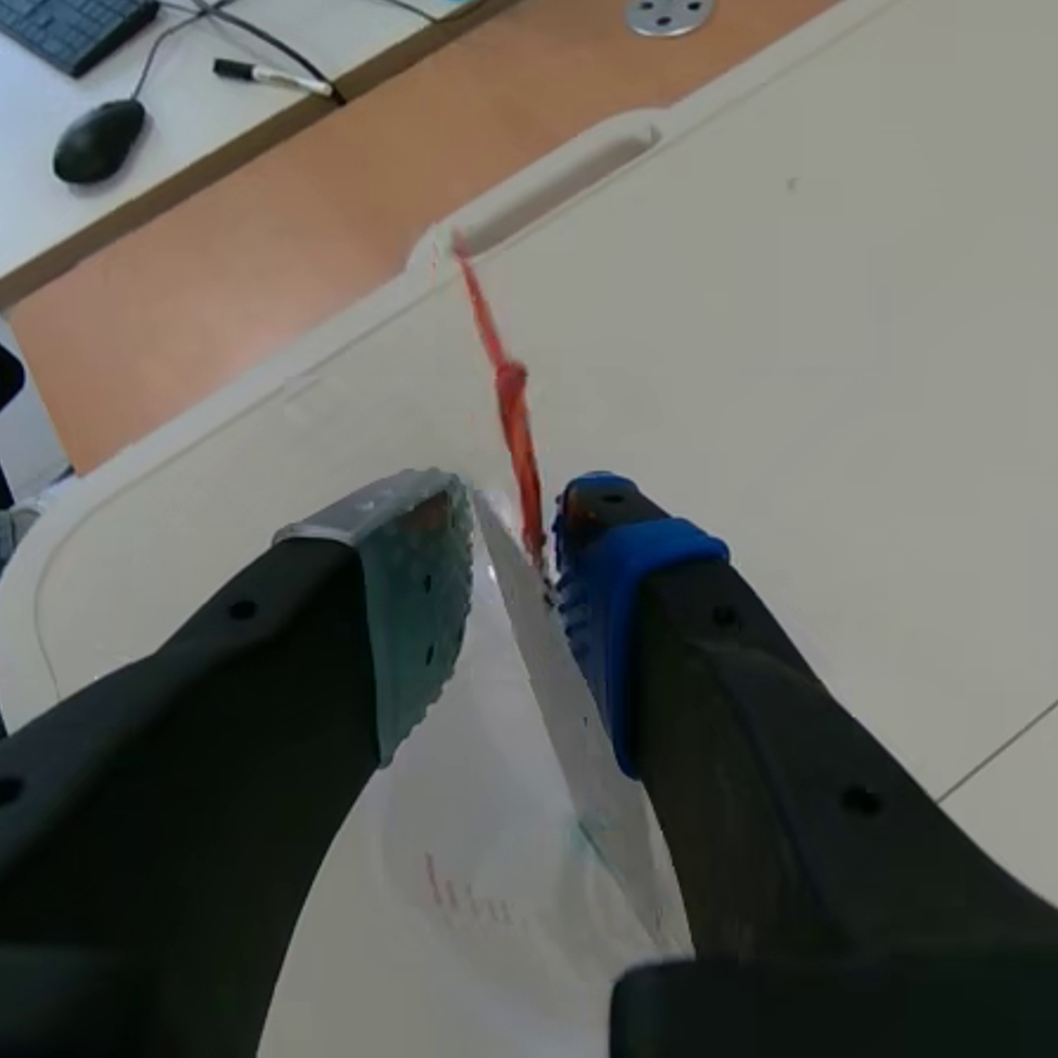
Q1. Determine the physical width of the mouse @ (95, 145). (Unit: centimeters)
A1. ~5.7 centimeters

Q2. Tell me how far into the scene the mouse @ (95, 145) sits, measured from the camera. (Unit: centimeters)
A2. ~80.5 centimeters

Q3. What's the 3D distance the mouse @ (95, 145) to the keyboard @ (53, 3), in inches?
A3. ~11.5 inches

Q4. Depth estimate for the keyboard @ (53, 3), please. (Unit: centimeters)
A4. ~96.1 centimeters

